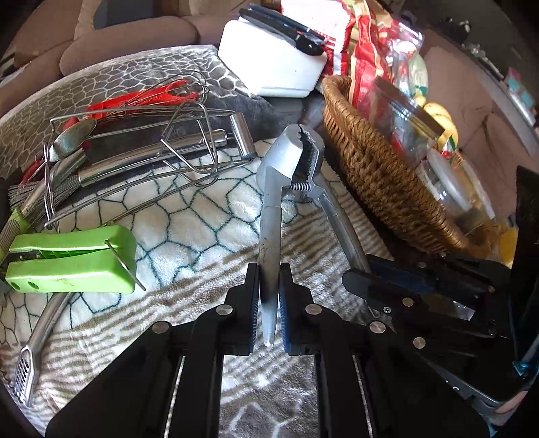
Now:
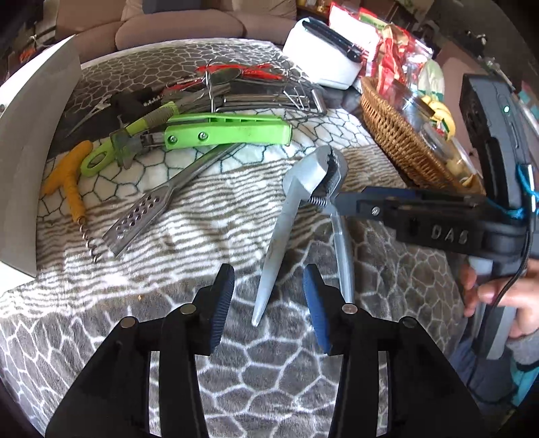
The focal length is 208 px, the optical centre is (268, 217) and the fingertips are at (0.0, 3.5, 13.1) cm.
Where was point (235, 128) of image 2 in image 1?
[52, 278]
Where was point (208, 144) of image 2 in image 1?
[45, 291]
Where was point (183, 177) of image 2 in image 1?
[40, 335]
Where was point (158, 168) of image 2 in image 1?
[22, 313]
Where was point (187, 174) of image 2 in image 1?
[43, 328]
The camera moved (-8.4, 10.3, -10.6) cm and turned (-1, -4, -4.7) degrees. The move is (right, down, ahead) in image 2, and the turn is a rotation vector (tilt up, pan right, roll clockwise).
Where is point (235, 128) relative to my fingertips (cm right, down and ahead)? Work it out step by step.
Same point in image 1: (52, 278)
Lens distortion: too large to triangulate
Depth by eye ≈ 17.5 cm
Right of the camera ≈ -2.9 cm
Down from the camera ≈ -8.1 cm
Offset = (right, down, depth) − fingertips = (-2.9, -8.1, 17.5) − (0.0, 3.5, 13.1) = (-2.9, -11.6, 4.4) cm
Between the fingers? no
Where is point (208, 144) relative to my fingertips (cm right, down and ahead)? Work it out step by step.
Same point in image 1: (45, 291)
Lens distortion: too large to triangulate
Depth by eye ≈ 18.1 cm
Right of the camera ≈ -5.6 cm
Down from the camera ≈ -6.8 cm
Offset = (right, down, depth) − fingertips = (-5.6, -6.8, 18.1) − (0.0, 3.5, 13.1) = (-5.6, -10.3, 5.0) cm
Between the fingers? no
